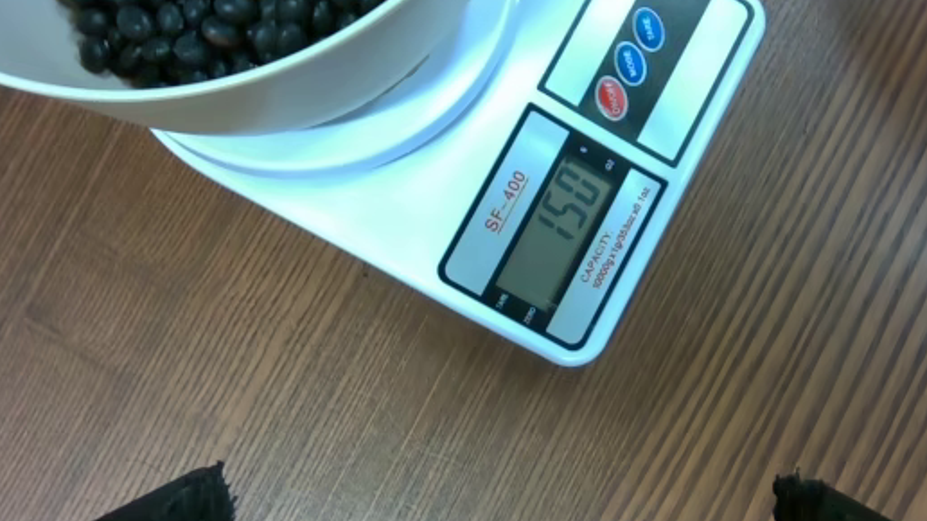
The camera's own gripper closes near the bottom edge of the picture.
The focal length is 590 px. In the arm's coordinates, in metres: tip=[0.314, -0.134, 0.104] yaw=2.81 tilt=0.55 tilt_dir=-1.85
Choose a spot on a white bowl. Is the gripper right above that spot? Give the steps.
White bowl: at (6, 29)
Going straight down, the gripper lands at: (524, 421)
Gap right in the image ≈ -0.133 m
Gap up in the image ≈ 0.107 m
Image right, in the arm's axes = (cos(yaw), sin(yaw)) = (cos(2.81), sin(2.81)) = (-0.946, 0.326)
Image up, in the arm's axes = (-sin(yaw), cos(yaw)) = (-0.326, -0.946)
Move = gap right × image right + gap up × image up = -0.133 × (-0.946, 0.326) + 0.107 × (-0.326, -0.946) = (0.091, -0.145) m
Goal = tip + move = (0.314, -0.134) + (0.091, -0.145) = (0.405, -0.279) m
Length of the move = √(0.091² + (-0.145)²) = 0.171 m
Lined up (within 0.02 m)? 0.171 ≥ 0.02, so no
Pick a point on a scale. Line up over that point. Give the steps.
Scale: at (498, 180)
Going straight down, the gripper lands at: (524, 421)
Gap right in the image ≈ -0.008 m
Gap up in the image ≈ 0.083 m
Image right, in the arm's axes = (cos(yaw), sin(yaw)) = (cos(2.81), sin(2.81)) = (-0.946, 0.326)
Image up, in the arm's axes = (-sin(yaw), cos(yaw)) = (-0.326, -0.946)
Move = gap right × image right + gap up × image up = -0.008 × (-0.946, 0.326) + 0.083 × (-0.326, -0.946) = (-0.019, -0.081) m
Goal = tip + move = (0.314, -0.134) + (-0.019, -0.081) = (0.295, -0.215) m
Length of the move = √((-0.019)² + (-0.081)²) = 0.083 m
Lined up already (within 0.02 m)? 0.083 ≥ 0.02, so no
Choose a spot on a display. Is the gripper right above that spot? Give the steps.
Display: at (565, 214)
Going straight down, the gripper lands at: (524, 421)
Gap right in the image ≈ 0.014 m
Gap up in the image ≈ 0.073 m
Image right, in the arm's axes = (cos(yaw), sin(yaw)) = (cos(2.81), sin(2.81)) = (-0.946, 0.326)
Image up, in the arm's axes = (-sin(yaw), cos(yaw)) = (-0.326, -0.946)
Move = gap right × image right + gap up × image up = 0.014 × (-0.946, 0.326) + 0.073 × (-0.326, -0.946) = (-0.037, -0.064) m
Goal = tip + move = (0.314, -0.134) + (-0.037, -0.064) = (0.277, -0.198) m
Length of the move = √((-0.037)² + (-0.064)²) = 0.074 m
Lined up (within 0.02 m)? 0.074 ≥ 0.02, so no
